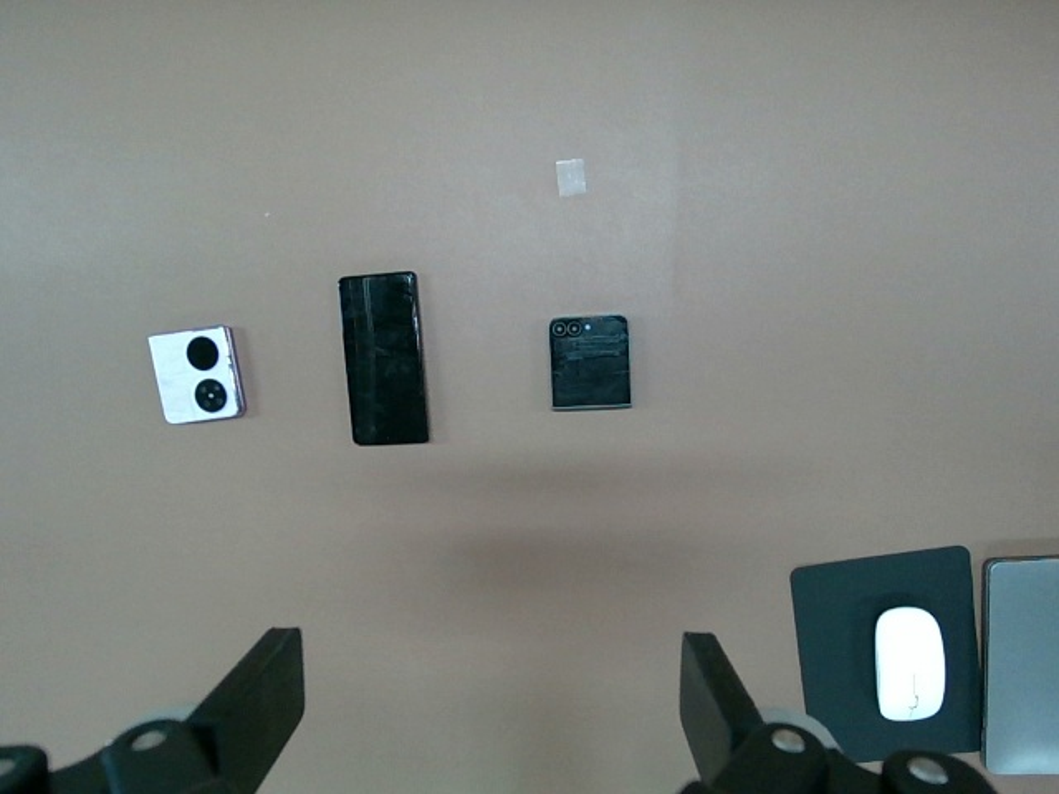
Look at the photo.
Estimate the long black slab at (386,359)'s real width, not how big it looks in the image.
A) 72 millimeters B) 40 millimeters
A
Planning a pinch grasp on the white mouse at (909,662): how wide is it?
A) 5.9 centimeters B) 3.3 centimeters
A
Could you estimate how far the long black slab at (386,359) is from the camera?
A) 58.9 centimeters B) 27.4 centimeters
A
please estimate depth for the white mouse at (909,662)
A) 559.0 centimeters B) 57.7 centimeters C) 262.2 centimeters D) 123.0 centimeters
B
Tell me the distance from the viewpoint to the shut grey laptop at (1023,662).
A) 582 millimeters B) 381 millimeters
A
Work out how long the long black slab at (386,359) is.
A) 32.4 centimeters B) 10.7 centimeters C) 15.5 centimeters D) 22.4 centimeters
C
